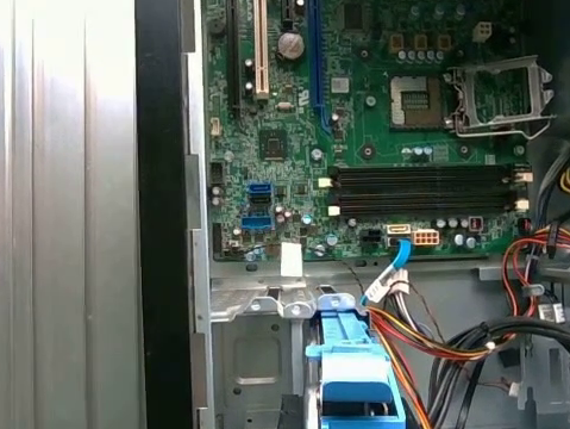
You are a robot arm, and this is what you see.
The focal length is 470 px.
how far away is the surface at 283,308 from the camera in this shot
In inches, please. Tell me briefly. 8.4 in or so.
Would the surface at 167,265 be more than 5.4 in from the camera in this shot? Yep.
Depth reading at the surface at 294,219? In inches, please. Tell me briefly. About 14.0 in from the camera.
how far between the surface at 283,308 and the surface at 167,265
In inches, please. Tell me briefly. About 2.2 in apart.
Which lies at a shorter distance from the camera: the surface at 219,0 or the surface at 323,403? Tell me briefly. The surface at 323,403 is nearer the lens.
